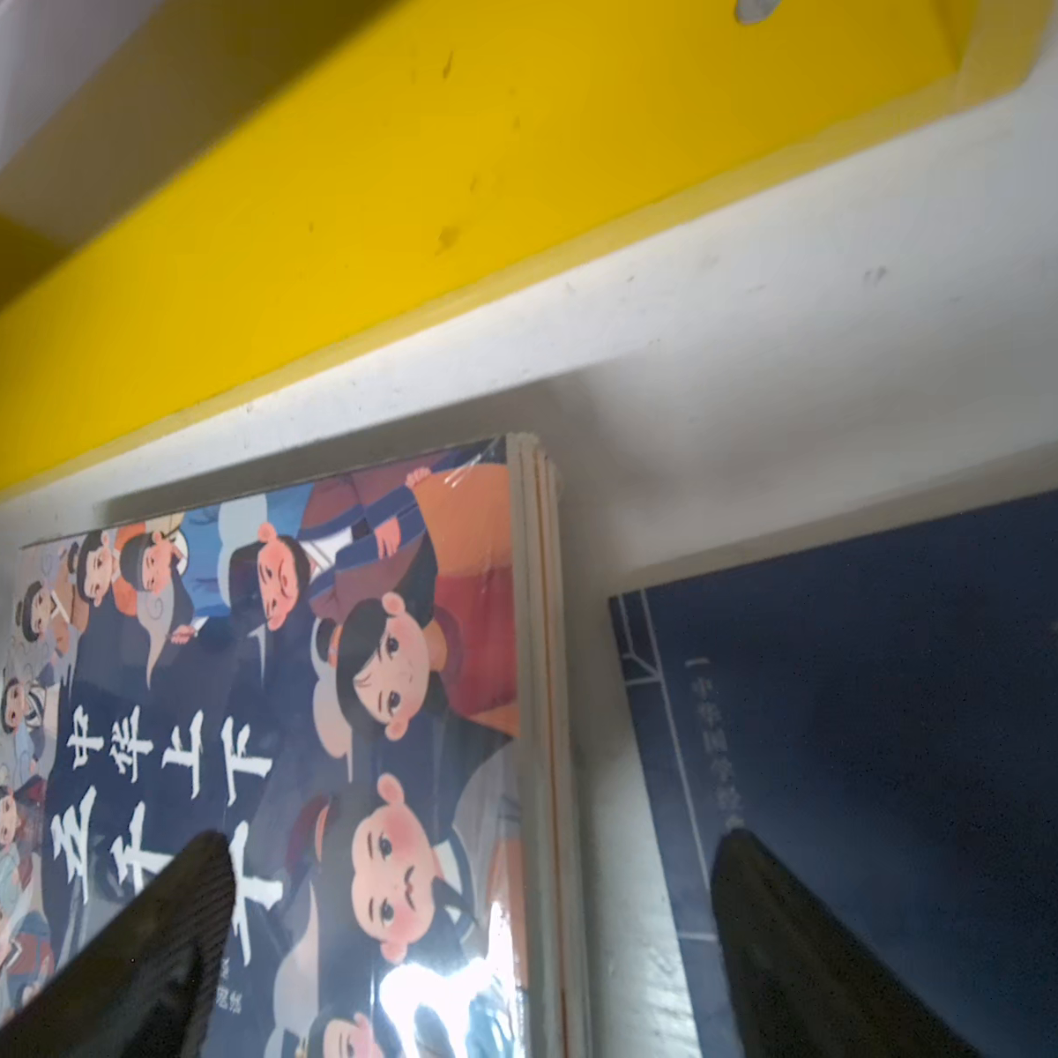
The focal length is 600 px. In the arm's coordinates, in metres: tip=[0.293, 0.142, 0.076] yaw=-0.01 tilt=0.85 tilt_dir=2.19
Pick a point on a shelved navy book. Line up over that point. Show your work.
Shelved navy book: at (997, 711)
Spot straight below the gripper: (565, 806)
Gap right in the image ≈ 0.074 m
Gap up in the image ≈ 0.021 m
Image right, in the arm's axes = (cos(yaw), sin(yaw)) = (cos(-0.01), sin(-0.01)) = (1.000, -0.010)
Image up, in the arm's axes = (-sin(yaw), cos(yaw)) = (0.010, 1.000)
Move = gap right * image right + gap up * image up = 0.074 * (1.000, -0.010) + 0.021 * (0.010, 1.000) = (0.074, 0.020) m
New position = tip + move = (0.293, 0.142) + (0.074, 0.020) = (0.367, 0.162) m
Distance to move = sqrt(0.074^2 + 0.020^2) = 0.077 m
Lined up to begin with (within 0.02 m)? 0.077 >= 0.02, so no
